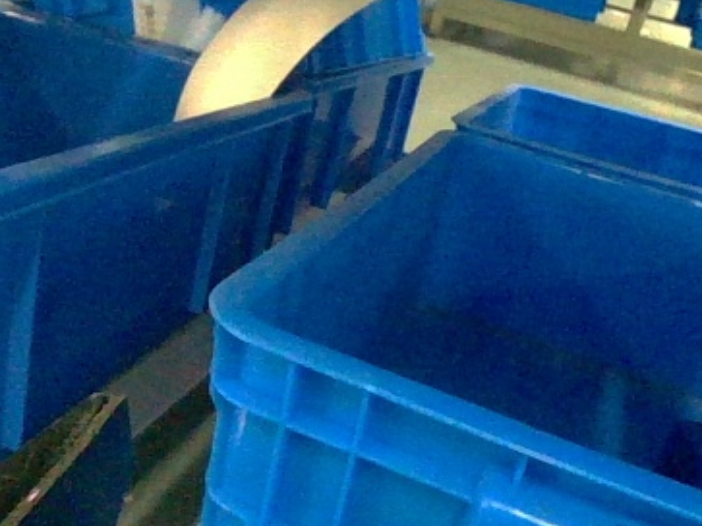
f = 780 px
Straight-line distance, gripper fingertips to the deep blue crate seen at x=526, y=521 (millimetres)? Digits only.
155
